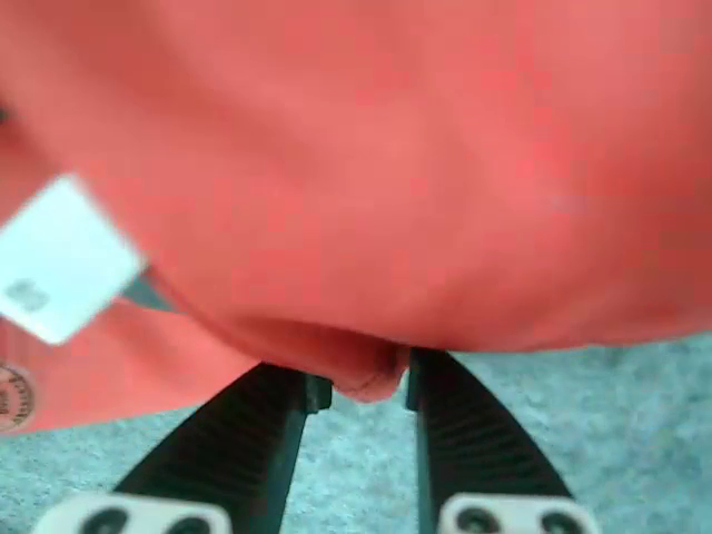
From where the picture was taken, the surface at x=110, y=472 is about 179 mm away.
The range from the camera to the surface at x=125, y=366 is 149 mm.
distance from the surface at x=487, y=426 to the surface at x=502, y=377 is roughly 43 mm
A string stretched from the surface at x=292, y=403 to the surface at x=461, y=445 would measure 37 mm.
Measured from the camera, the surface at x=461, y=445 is 91 mm away.
